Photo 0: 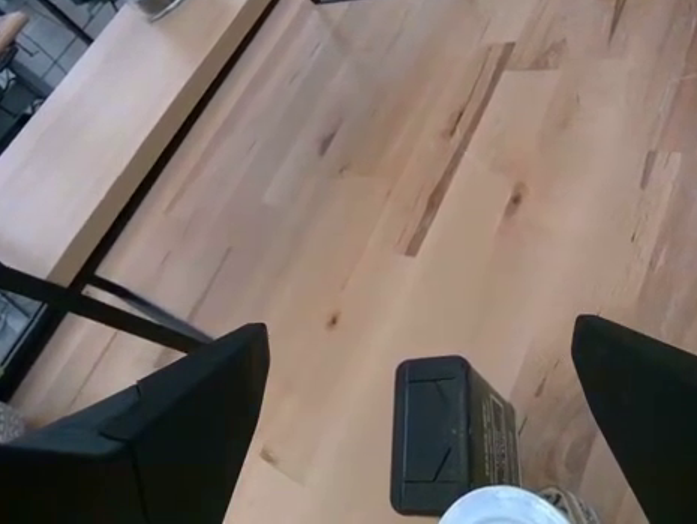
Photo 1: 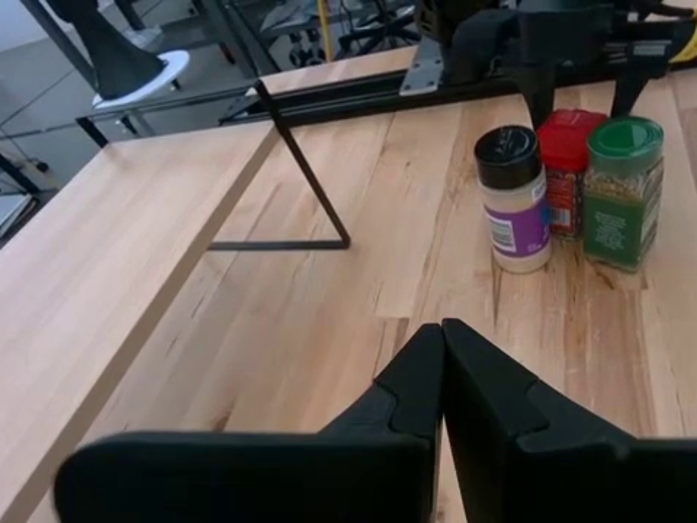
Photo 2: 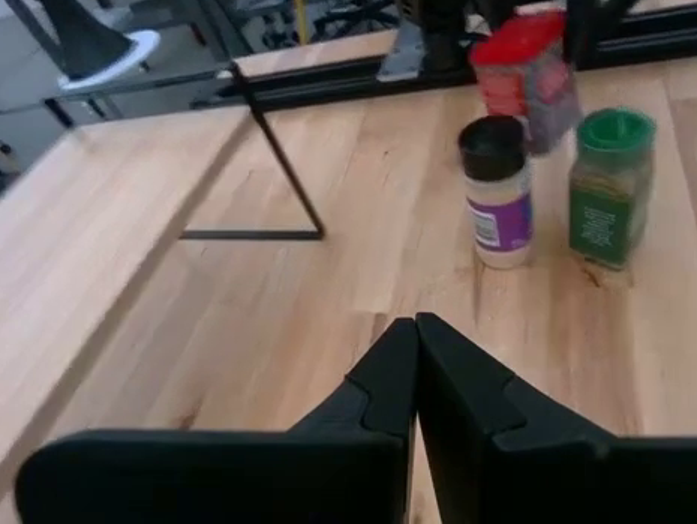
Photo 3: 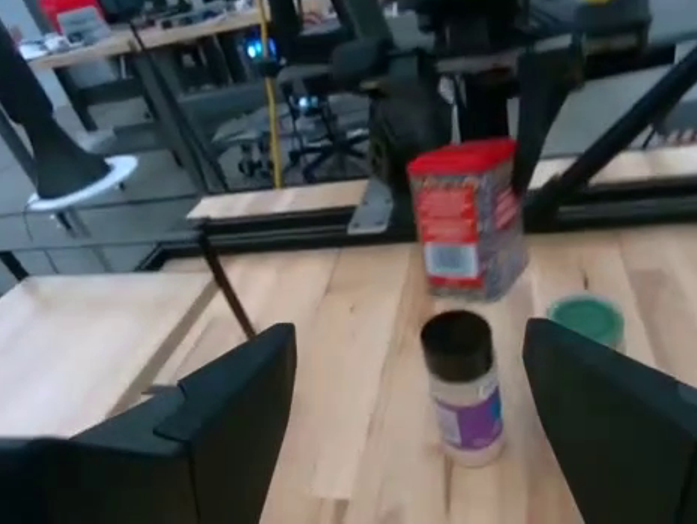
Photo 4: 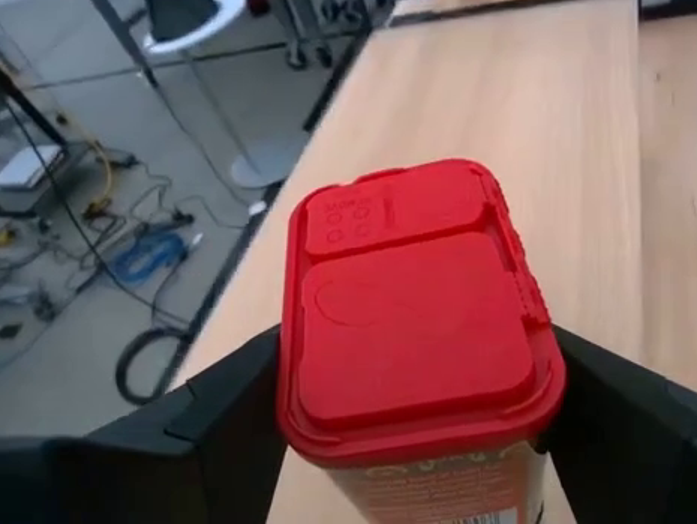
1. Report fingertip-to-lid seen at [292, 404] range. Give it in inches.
~1.4 inches
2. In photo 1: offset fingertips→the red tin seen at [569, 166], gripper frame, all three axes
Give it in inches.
right by 4.4 inches, up by 0.3 inches, forward by 9.9 inches
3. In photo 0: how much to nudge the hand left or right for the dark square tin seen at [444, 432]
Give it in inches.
right by 0.6 inches
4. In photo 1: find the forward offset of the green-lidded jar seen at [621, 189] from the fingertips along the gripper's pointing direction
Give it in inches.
~8.0 inches
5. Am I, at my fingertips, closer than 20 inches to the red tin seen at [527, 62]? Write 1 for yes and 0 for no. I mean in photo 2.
1
